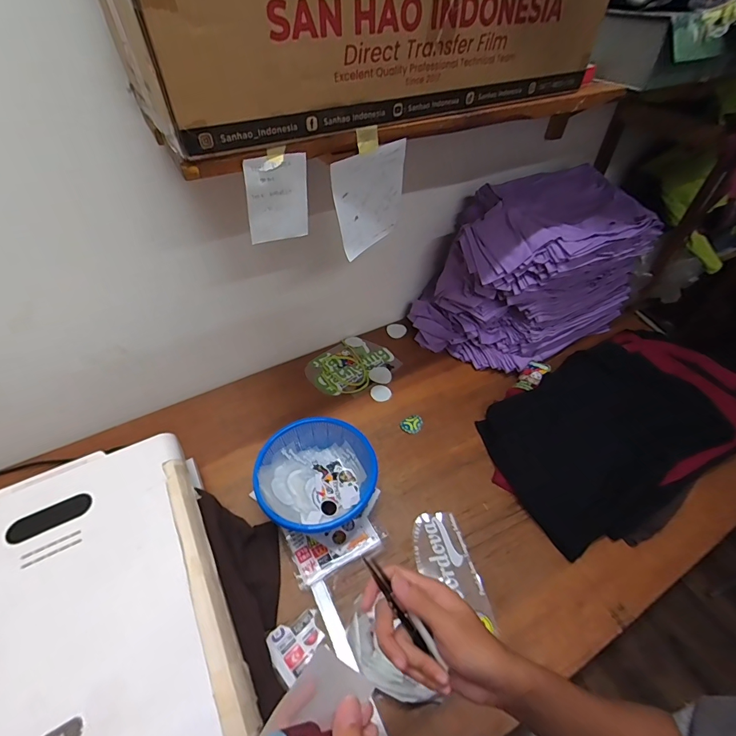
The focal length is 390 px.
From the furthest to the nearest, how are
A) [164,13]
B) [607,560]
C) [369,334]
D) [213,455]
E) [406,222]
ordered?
1. [369,334]
2. [406,222]
3. [213,455]
4. [607,560]
5. [164,13]

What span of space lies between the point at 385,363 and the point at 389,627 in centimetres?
80.5

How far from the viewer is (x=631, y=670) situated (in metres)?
1.26

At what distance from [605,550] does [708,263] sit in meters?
1.02

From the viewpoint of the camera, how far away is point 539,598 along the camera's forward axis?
721mm

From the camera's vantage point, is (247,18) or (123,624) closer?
(247,18)

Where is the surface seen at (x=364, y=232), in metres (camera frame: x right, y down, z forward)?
(-0.005, -0.206, 0.585)

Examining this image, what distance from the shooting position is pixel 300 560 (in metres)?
0.75

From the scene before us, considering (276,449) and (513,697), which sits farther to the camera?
(276,449)

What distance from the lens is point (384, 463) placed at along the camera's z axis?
898mm

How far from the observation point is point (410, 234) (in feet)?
3.57

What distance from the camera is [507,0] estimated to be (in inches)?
18.47

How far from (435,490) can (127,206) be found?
3.087 ft

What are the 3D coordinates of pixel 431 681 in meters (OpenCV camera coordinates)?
(0.054, 0.266, 0.327)

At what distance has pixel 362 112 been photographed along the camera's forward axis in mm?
463

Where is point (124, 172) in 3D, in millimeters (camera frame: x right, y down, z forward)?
(-517, -416, 820)

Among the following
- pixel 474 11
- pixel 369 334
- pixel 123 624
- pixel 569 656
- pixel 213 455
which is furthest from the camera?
pixel 369 334

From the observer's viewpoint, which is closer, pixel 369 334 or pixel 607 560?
pixel 607 560

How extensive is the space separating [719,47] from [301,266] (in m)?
0.86

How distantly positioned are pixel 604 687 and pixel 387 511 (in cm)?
110.4

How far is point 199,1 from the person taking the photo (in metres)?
0.33

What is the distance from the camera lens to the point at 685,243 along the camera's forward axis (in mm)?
1166

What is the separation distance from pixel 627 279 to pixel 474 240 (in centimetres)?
54.4
